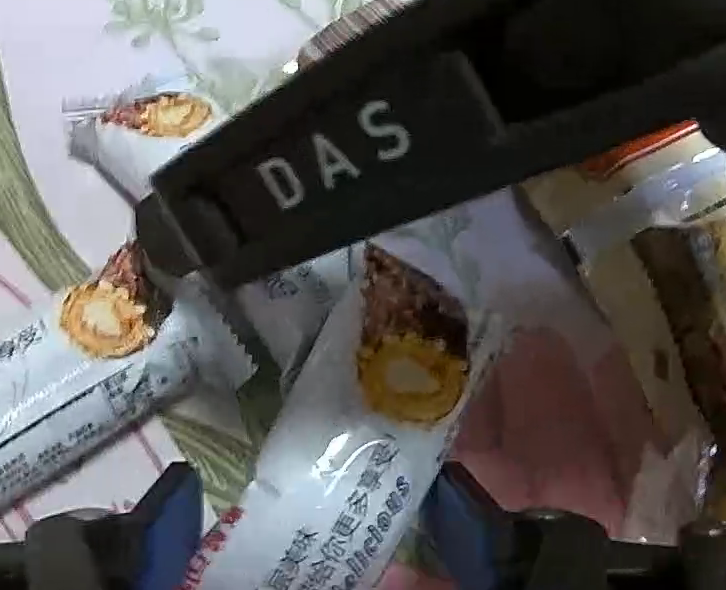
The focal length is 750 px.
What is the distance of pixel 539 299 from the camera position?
0.216 m

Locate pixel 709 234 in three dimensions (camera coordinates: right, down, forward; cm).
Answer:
(8.6, -1.5, 17.2)

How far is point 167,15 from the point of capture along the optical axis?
0.812 ft

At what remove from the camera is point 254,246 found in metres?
0.093

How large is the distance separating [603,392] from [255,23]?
0.558ft

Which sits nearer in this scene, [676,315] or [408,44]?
[408,44]

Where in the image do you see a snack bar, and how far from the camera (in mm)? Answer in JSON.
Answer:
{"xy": [351, 480], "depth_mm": 145}

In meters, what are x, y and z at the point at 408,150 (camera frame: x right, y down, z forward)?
(0.005, -0.015, 0.075)

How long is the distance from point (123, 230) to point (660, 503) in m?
0.158

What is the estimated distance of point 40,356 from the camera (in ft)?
0.496

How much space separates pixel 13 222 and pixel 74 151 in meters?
0.030

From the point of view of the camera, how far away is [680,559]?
8.8 centimetres

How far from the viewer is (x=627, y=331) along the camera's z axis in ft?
0.641

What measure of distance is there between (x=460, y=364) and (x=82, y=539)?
91 mm

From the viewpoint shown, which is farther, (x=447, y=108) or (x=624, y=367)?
(x=624, y=367)

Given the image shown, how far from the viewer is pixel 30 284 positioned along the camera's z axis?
184 millimetres

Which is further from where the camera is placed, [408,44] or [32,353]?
[32,353]

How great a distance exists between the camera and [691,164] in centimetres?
20.4
